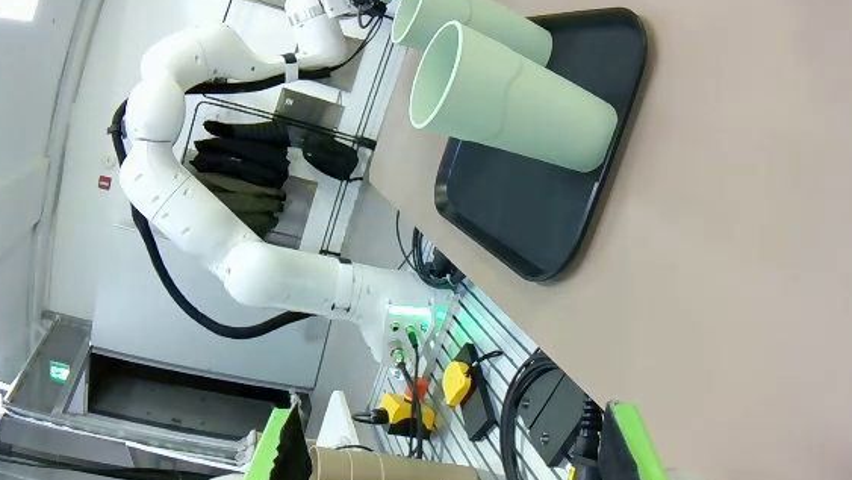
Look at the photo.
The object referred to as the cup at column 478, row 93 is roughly 171 millimetres long.
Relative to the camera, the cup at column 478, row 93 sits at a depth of 374 millimetres.
